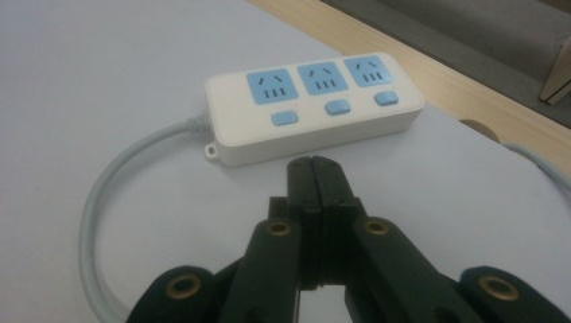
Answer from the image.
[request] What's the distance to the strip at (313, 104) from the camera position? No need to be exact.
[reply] 22cm
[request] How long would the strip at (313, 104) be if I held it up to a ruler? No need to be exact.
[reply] 17cm
